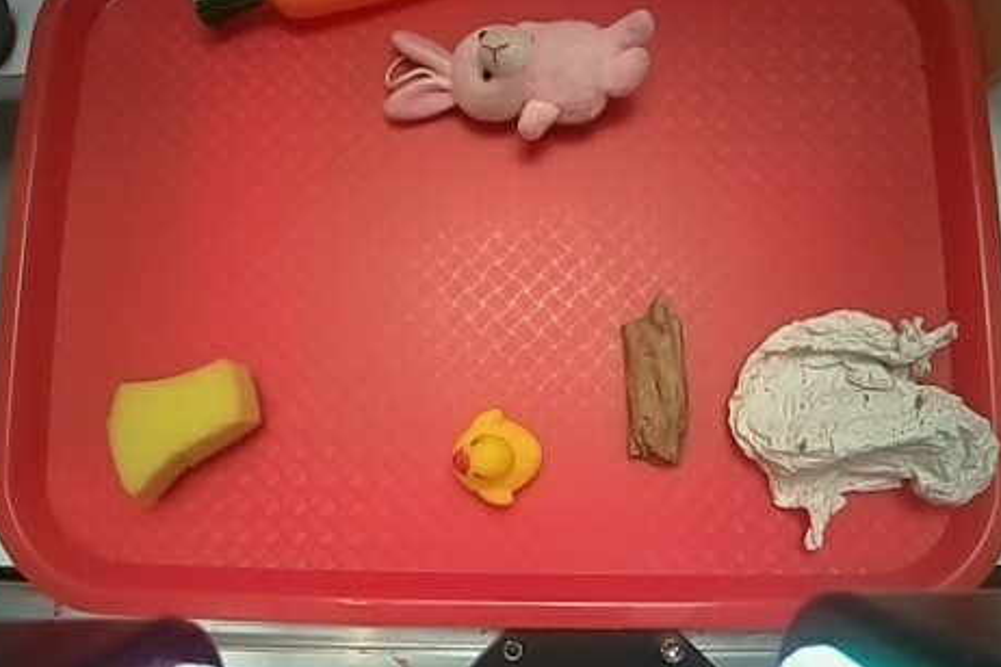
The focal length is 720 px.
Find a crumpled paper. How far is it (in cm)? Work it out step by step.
Location: (859, 419)
Edges: (827, 314), (881, 490)
Apparent size = √((881 − 827)² + (490 − 314)²) = 184 px
Real size ≈ 7.5 cm
Distance from the camera = focal length × real size / apparent size = 720 × 7.5 / 184 = 29.3 cm
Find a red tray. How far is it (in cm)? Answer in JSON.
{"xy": [482, 592], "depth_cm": 29.1}
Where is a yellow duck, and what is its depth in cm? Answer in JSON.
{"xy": [497, 455], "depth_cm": 29.2}
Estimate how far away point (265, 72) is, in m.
0.33
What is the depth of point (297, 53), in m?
0.33
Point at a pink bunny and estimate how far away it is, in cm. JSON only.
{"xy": [527, 70], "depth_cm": 30.0}
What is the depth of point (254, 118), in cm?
32.6
